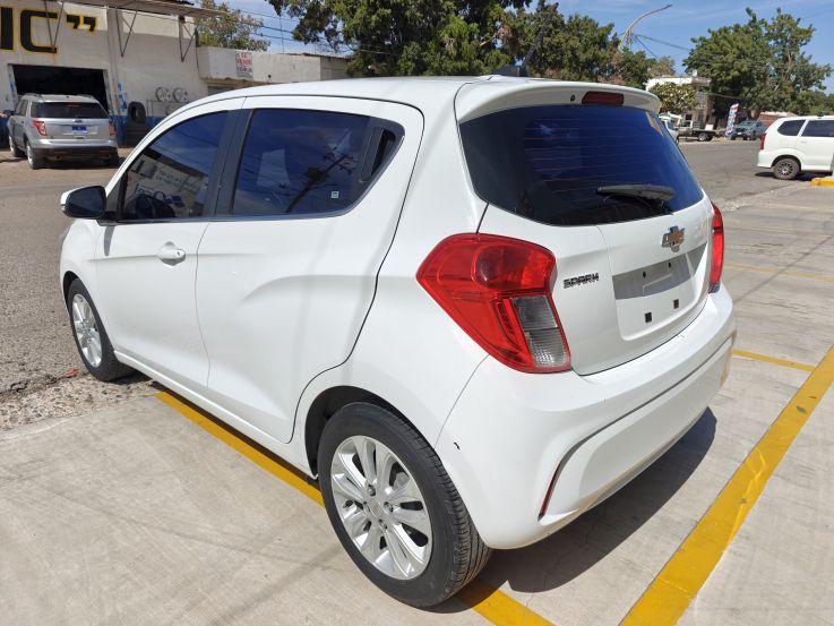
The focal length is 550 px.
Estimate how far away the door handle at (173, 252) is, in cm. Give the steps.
Endpoints: (161, 247), (183, 261)
Real size ≈ 10.4 cm
Apparent size = √((183 - 161)² + (261 - 247)²) = 26 px
Distance from the camera = focal length · real size / apparent size = 550 · 10.4 / 26 = 220.0 cm
